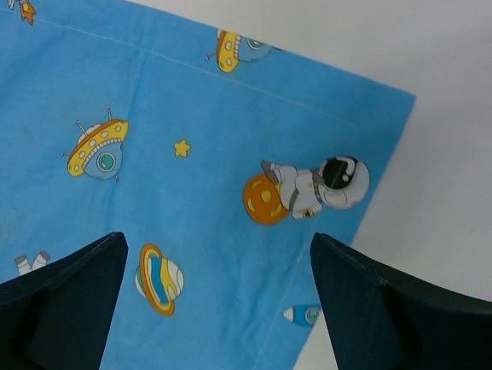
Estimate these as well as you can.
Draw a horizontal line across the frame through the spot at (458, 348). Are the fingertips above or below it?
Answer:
In the frame, the fingertips are above the spot at (458, 348).
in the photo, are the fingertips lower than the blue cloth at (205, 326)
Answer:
No.
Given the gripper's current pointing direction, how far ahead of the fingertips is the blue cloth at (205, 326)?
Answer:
Around 0.009 meters forward.
